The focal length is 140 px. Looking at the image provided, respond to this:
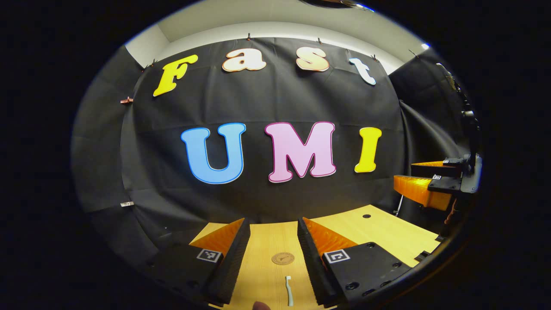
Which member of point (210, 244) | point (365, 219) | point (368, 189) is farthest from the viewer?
point (368, 189)

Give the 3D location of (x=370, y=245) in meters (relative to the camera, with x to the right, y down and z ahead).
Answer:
(0.071, 0.074, 0.062)

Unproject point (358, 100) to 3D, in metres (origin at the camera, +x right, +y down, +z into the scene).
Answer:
(0.499, -0.387, 0.645)

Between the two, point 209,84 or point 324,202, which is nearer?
point 209,84

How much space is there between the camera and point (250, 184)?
667 mm

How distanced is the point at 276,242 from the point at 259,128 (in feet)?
2.092

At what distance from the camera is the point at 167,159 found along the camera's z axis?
587 mm

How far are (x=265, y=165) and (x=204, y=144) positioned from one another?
32.2cm

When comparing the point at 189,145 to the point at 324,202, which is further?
the point at 324,202

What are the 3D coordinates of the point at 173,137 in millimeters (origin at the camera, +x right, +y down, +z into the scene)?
(-539, -122, 581)

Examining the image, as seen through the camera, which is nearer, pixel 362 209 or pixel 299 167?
pixel 299 167

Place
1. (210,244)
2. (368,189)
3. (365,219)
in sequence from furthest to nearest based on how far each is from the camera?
(368,189) > (365,219) > (210,244)

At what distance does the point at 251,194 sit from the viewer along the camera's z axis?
0.681 metres

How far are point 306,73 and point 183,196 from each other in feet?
3.428

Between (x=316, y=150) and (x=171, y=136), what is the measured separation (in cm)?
77.0

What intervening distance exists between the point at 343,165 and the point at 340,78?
579 millimetres

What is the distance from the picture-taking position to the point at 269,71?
60.2cm

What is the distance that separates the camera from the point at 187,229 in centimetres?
64.0

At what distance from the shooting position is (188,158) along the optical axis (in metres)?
0.601

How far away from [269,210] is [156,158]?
29.39 inches

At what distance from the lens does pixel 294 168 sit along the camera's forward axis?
2.204 ft

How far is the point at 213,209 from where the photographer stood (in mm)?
692

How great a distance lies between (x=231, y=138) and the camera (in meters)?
0.613
